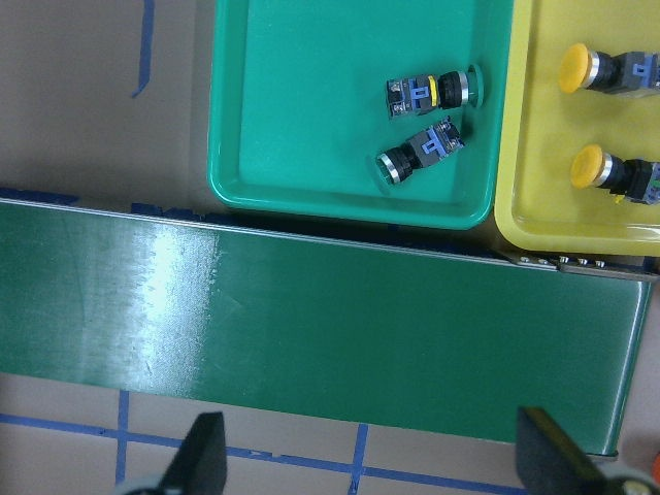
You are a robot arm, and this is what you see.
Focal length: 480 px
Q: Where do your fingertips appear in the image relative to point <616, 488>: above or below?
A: above
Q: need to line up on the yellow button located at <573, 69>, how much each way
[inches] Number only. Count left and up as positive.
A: (-7.3, 7.0)
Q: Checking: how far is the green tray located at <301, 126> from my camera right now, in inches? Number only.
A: 17.1
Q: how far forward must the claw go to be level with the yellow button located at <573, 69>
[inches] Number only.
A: 10.0
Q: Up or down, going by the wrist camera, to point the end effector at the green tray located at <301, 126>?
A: up
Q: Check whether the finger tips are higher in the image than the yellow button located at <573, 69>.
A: no
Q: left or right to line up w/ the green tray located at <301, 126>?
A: left
